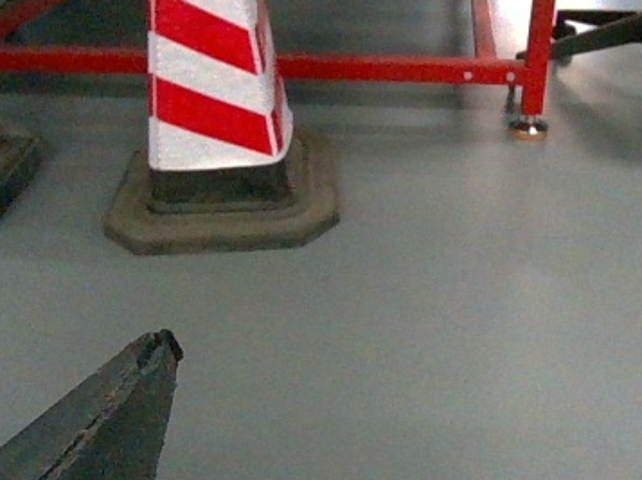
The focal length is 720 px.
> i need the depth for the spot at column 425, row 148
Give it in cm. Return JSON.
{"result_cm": 138}
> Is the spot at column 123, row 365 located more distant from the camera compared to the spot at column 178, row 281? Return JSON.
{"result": false}
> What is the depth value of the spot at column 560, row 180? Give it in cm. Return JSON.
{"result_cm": 126}
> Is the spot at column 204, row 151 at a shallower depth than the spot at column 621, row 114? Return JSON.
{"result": true}
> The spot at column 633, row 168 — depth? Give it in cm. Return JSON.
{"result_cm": 129}
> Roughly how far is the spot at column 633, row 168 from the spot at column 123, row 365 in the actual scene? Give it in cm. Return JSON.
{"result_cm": 134}
